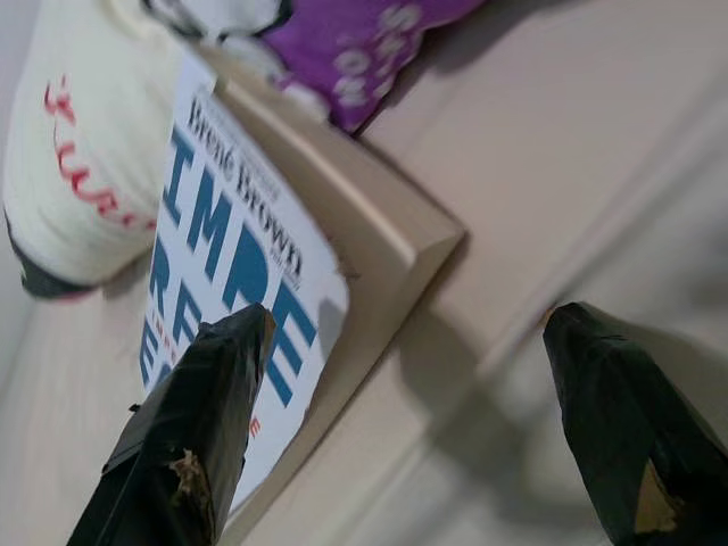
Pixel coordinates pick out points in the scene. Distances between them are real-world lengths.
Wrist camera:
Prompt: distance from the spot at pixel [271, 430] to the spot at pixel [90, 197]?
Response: 18.6 cm

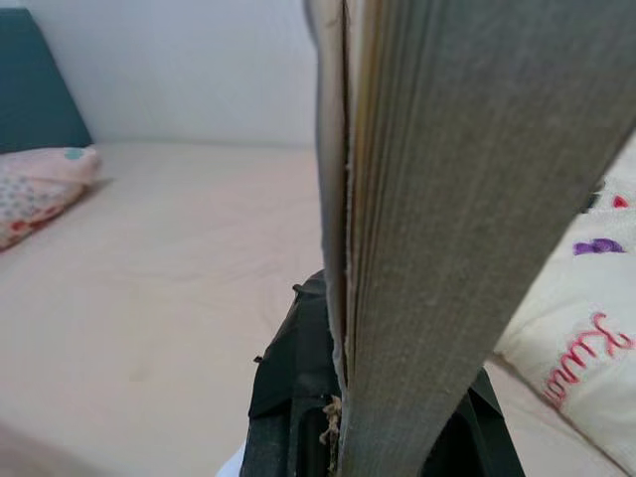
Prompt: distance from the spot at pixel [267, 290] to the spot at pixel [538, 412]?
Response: 37.9 cm

